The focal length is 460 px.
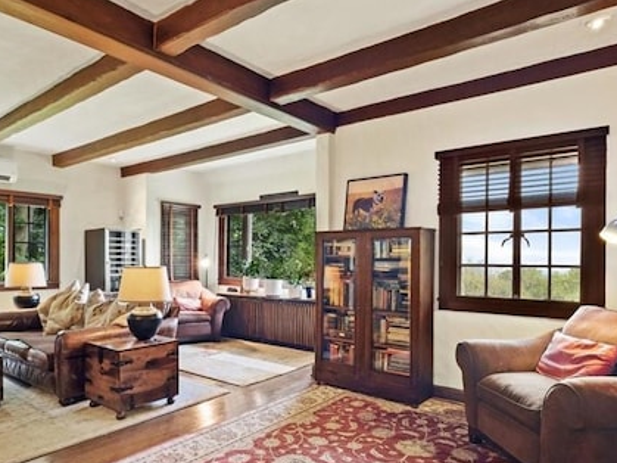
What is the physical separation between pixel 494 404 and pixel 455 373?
3.94 ft

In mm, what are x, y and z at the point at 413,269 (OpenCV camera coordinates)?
(857, 318, 3803)

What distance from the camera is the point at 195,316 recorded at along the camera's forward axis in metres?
6.15

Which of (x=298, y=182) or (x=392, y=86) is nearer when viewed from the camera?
(x=392, y=86)

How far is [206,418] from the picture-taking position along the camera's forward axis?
328cm

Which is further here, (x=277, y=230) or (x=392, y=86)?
(x=277, y=230)

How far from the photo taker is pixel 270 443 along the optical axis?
2.83 metres

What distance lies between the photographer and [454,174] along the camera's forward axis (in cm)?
396

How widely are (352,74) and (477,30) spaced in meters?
0.88

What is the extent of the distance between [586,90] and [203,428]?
3.58 metres

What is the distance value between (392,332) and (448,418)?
2.71 ft

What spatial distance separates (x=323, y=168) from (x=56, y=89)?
2.47 metres

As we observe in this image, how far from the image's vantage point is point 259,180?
6.97 metres

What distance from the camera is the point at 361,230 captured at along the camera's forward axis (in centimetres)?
409

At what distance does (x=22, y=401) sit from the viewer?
351 cm

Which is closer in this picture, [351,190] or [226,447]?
[226,447]

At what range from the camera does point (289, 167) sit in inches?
260

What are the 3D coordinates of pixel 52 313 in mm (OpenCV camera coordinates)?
(-2610, 836, 4531)

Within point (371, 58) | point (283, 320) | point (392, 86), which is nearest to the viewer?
point (371, 58)

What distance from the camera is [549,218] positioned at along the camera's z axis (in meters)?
3.54

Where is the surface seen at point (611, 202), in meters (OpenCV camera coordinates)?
(2.09, -0.19, 3.27)

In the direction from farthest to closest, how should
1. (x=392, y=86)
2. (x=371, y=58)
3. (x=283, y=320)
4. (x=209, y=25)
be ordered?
(x=283, y=320) > (x=392, y=86) > (x=371, y=58) > (x=209, y=25)

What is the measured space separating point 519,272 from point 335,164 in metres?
2.00
